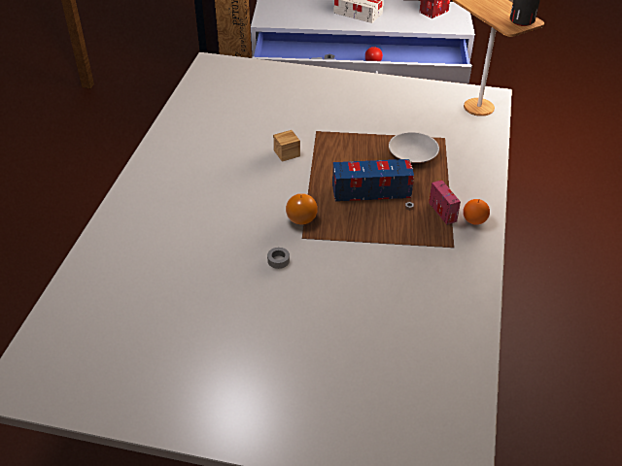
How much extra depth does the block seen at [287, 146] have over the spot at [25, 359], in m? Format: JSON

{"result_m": 0.46}

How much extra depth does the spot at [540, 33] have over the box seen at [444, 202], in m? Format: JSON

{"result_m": 1.98}

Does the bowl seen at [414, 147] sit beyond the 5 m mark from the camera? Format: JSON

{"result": false}

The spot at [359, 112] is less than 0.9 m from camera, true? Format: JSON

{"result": false}

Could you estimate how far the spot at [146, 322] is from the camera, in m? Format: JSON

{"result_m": 1.62}

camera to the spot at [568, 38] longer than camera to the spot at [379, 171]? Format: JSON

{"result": true}

